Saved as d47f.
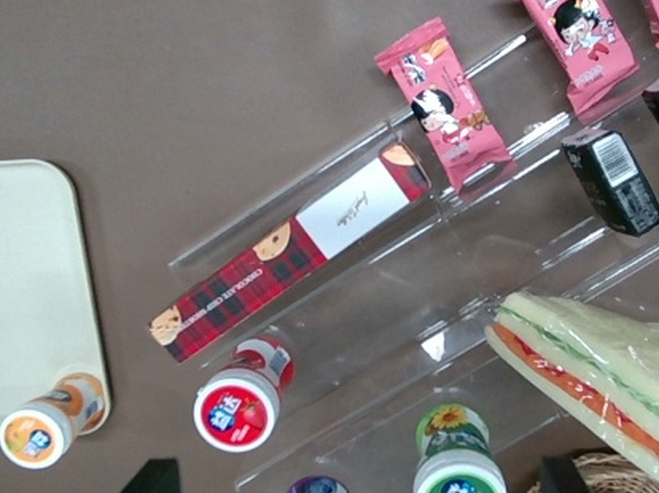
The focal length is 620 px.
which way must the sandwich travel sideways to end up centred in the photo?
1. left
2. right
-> 1
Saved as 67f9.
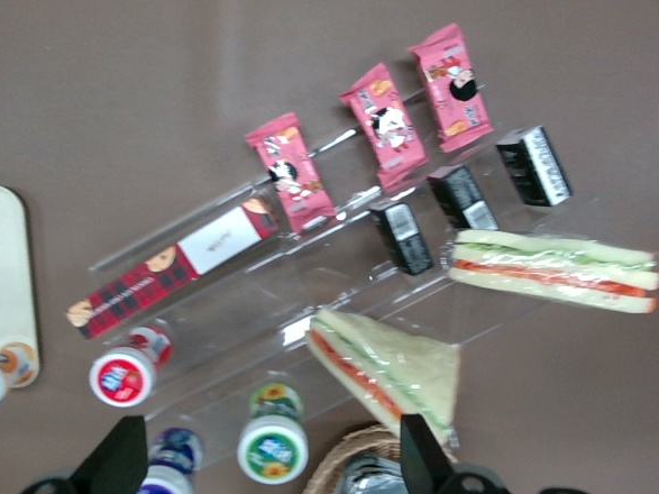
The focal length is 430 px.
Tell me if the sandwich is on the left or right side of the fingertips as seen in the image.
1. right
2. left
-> 1
